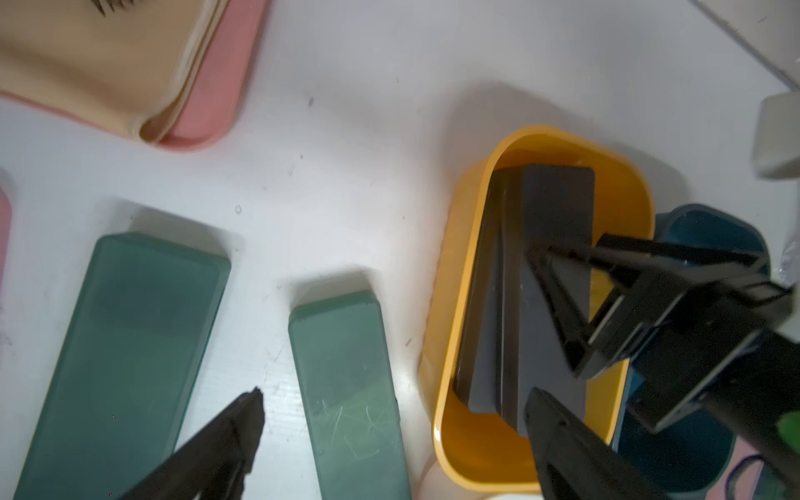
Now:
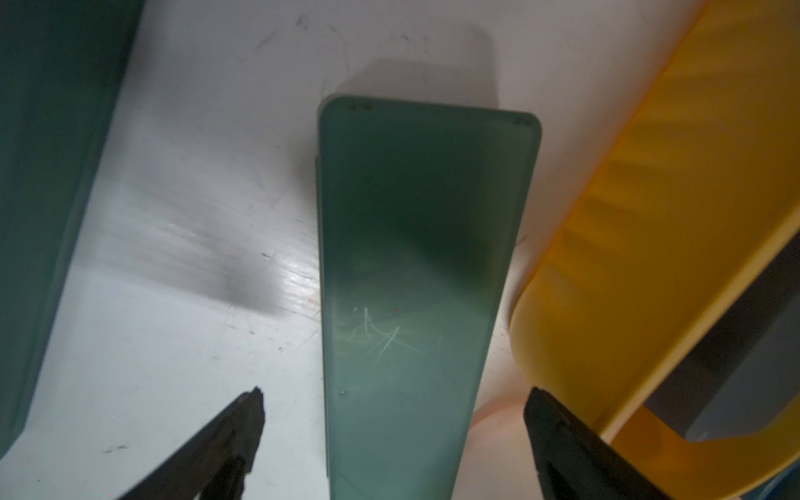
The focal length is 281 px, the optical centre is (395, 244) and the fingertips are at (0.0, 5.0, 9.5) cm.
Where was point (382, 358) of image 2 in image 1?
[338, 426]
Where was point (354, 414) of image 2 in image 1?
[331, 464]
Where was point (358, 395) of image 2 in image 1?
[330, 452]
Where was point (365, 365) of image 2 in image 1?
[329, 436]
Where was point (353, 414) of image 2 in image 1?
[330, 464]
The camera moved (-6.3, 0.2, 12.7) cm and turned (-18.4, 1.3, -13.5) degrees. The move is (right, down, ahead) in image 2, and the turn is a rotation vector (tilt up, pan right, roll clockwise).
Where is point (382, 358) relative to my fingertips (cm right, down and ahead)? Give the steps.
Same point in image 1: (338, 426)
Lens distortion: small
Corrected for the turn = (338, 426) rotated by (18.4, -1.3, 13.5) degrees = (313, 302)
Parallax in x = 313 − 382 = -69 px
Pixels from centre = 313 − 395 = -82 px
Depth = (focal length × move right − pixels from centre × move ahead) ÷ parallax = (281 × (-6.3) − (-82) × 12.7) ÷ (-69) = (-1770.3 − (-1041.4)) ÷ (-69) = -728.9 ÷ (-69) = 10.6 cm
Right of the camera ≈ -0.5 cm
Down from the camera ≈ 4.0 cm
Offset = (right, down, depth) − fingertips = (-0.5, 4.0, 10.6) − (0.0, 5.0, 9.5) = (-0.5, -1.0, 1.1) cm
Is that point where the fingertips would close? maybe
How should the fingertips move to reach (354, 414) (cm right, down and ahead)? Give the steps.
Same point in image 1: (331, 464)
Lens distortion: small, but non-square pixels can throw off triangulation
Depth by eye ≈ 12.1 cm
Right of the camera ≈ -1.7 cm
Down from the camera ≈ 6.9 cm
Offset = (right, down, depth) − fingertips = (-1.7, 6.9, 12.1) − (0.0, 5.0, 9.5) = (-1.7, 1.9, 2.6) cm
Is that point where the fingertips would close? no
